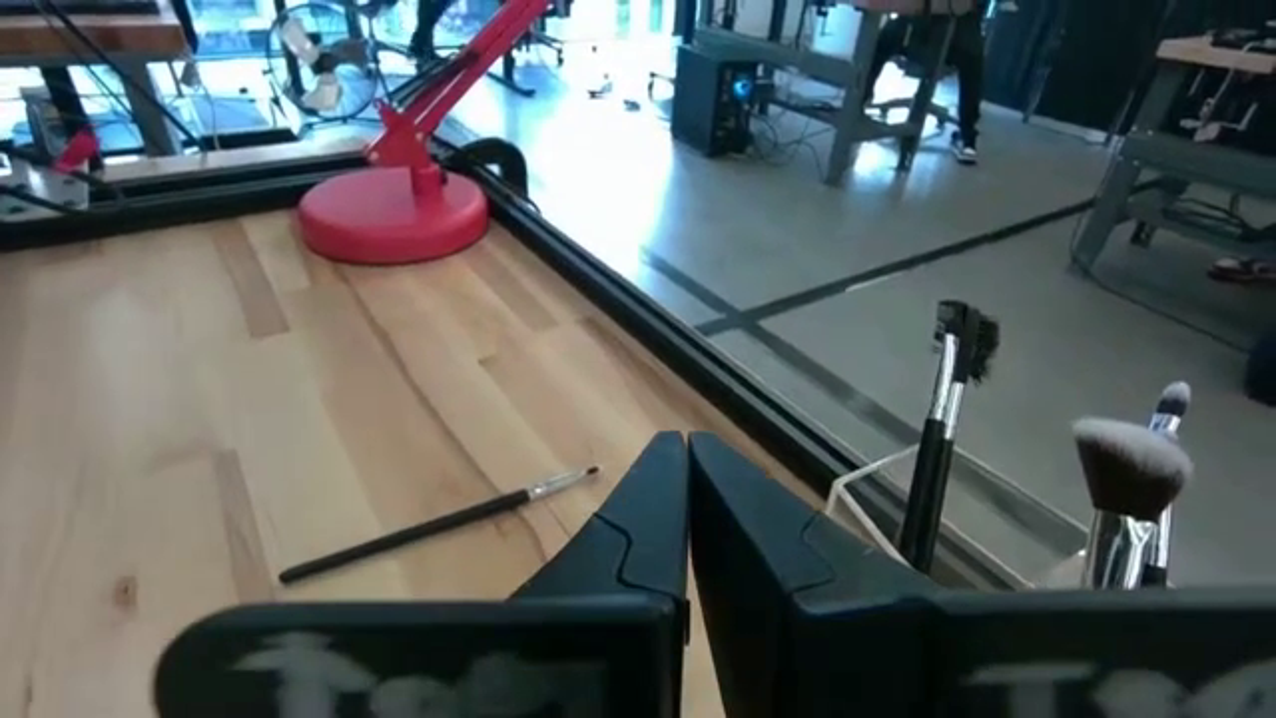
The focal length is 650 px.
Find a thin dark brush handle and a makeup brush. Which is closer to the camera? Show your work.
Thin dark brush handle: pixel (507, 501), depth ≈ 29.7 cm
Makeup brush: pixel (1137, 465), depth ≈ 18.1 cm
Compare the depths: 18.1 < 29.7
Answer: makeup brush
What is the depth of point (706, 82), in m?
3.321
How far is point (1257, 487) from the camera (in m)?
1.577
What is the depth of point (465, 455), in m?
0.323
